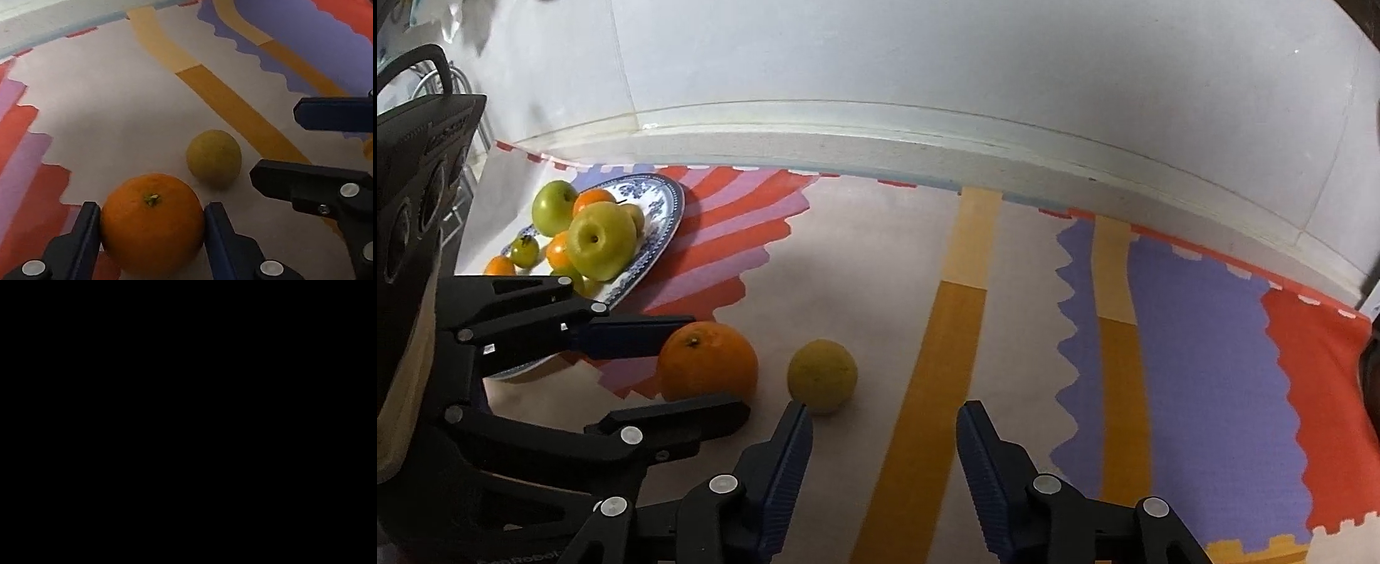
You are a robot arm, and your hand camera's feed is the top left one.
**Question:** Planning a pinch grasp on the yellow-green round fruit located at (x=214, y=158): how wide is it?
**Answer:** 1.2 in.

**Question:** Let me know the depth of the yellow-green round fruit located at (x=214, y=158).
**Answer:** 5.6 in.

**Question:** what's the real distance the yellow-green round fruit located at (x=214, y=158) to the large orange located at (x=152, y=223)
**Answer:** 2.1 in.

